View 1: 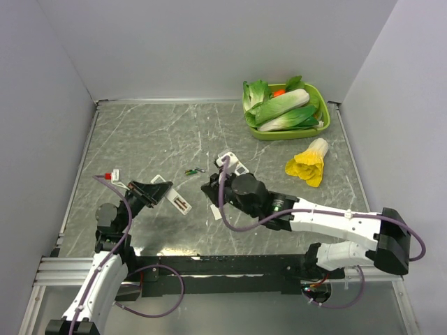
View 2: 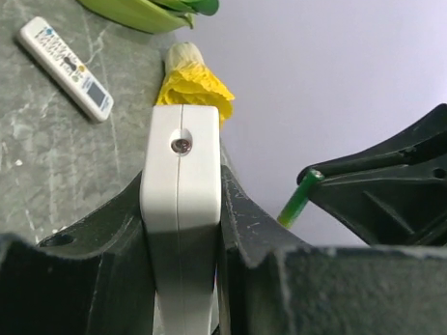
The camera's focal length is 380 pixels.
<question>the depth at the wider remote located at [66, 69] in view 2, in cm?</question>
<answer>41.1 centimetres.</answer>
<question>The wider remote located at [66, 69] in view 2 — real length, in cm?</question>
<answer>13.0 centimetres.</answer>
